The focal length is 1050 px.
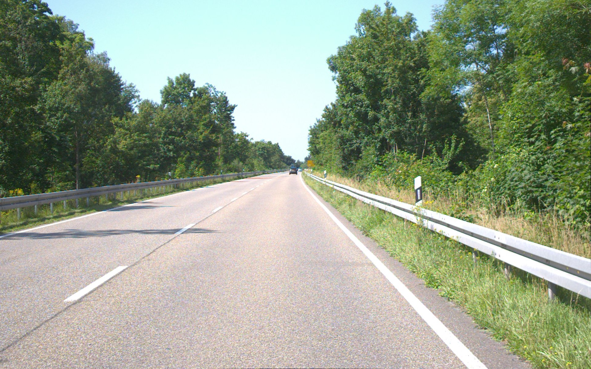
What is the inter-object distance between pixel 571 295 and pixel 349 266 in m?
6.49

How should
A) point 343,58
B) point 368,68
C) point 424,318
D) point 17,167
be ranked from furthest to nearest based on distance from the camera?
point 343,58, point 368,68, point 17,167, point 424,318

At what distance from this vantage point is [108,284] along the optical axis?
539 inches

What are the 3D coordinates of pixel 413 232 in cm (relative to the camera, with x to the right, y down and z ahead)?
(222, 96, 1960)

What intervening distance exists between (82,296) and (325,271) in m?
4.23

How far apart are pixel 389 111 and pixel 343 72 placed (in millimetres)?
18563

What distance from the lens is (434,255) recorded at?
1506cm

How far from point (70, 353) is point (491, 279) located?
499 cm

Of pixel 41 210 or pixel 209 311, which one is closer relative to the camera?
pixel 209 311

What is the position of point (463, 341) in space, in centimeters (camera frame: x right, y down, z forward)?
(150, 141, 927)

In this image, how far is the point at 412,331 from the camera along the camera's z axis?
9773 millimetres

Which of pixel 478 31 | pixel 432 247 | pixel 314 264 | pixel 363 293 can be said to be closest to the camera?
pixel 363 293

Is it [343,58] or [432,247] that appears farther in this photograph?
[343,58]

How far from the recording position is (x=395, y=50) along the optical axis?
185ft

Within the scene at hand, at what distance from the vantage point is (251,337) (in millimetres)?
9516

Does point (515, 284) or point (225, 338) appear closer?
point (225, 338)

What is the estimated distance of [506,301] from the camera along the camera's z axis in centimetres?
1001

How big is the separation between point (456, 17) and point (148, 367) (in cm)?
2867

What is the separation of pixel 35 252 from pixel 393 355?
11700mm

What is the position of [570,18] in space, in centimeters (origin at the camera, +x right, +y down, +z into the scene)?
(511, -297, 1945)

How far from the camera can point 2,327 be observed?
9.98 metres

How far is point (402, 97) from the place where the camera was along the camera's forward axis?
2217 inches

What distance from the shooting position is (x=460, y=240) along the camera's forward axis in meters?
13.4
